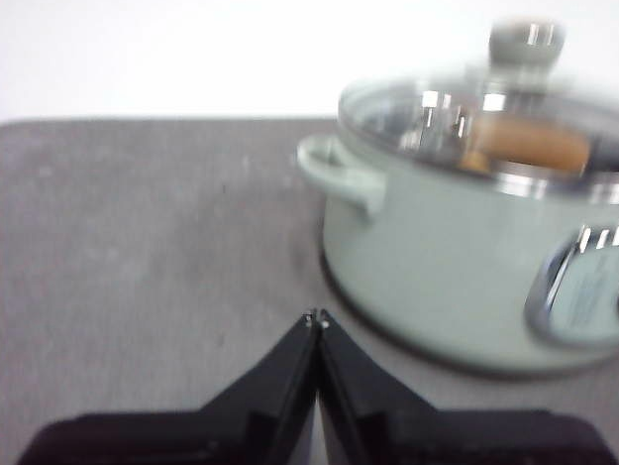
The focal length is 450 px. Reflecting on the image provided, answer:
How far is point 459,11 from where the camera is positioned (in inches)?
29.32

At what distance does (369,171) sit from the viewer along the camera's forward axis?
0.267m

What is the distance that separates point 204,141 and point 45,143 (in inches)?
8.39

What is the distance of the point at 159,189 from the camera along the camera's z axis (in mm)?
516

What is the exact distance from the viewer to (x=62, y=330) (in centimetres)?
31.6

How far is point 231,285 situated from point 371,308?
124mm

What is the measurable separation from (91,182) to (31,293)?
208 millimetres

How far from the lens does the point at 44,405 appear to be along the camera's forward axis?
26.3 cm

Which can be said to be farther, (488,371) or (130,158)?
(130,158)

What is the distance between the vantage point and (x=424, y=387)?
0.935 ft

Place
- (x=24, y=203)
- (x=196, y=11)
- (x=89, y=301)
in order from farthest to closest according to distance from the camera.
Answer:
(x=196, y=11), (x=24, y=203), (x=89, y=301)

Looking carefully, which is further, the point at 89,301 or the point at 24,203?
the point at 24,203

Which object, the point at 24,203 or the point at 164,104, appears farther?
the point at 164,104

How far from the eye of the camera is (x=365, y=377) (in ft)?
0.295

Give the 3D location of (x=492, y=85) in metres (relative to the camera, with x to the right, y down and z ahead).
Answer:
(0.118, -0.094, 0.289)

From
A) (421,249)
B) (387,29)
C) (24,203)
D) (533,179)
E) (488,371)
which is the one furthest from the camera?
(387,29)

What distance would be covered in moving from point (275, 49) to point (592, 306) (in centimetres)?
63.2

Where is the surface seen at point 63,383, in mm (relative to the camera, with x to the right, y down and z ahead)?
(-149, 92, 277)

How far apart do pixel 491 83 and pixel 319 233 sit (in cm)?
21.2

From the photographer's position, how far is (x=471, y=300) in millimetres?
254

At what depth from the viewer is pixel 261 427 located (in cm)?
6.3

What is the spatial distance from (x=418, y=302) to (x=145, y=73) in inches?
24.53

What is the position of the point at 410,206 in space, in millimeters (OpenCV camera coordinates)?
(57, -14, 252)
